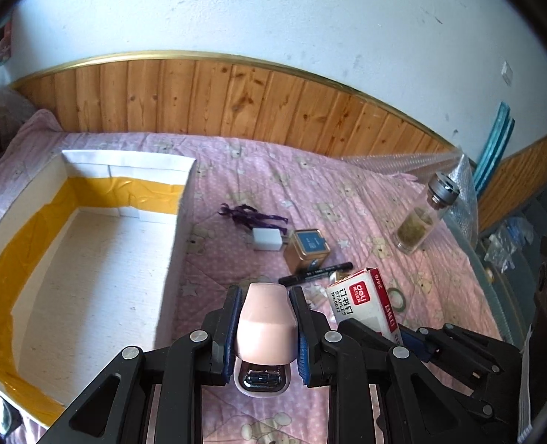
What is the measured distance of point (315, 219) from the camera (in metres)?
0.440

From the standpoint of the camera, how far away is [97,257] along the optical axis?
25.2 centimetres

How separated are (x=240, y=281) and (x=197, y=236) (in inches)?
3.86

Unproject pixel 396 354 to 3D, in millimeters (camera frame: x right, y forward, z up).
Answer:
(45, 64, -47)

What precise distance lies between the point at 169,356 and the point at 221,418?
0.623ft

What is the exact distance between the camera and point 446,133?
0.627 meters

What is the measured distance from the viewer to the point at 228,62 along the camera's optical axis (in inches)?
17.61

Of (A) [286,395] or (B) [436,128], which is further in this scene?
(B) [436,128]

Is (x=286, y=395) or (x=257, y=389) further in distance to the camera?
(x=286, y=395)

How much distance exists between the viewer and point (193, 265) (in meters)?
0.297

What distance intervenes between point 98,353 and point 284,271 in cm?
27.9

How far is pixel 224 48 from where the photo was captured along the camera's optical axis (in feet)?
1.392

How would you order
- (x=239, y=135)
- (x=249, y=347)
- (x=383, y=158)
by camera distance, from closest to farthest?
1. (x=249, y=347)
2. (x=239, y=135)
3. (x=383, y=158)

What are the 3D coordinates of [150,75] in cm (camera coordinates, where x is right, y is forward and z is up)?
(-30.2, 42.7, 37.5)

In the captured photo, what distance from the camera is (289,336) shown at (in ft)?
0.255

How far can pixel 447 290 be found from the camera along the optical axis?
0.399m

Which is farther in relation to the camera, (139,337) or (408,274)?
(408,274)

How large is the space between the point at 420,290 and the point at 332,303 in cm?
35.9

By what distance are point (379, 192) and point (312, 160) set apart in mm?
215

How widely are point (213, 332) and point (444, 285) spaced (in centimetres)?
54.8

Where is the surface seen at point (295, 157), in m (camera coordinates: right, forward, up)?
(0.060, 0.602, 0.176)

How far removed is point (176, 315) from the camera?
0.240 metres

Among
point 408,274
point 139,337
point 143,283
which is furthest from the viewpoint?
point 408,274
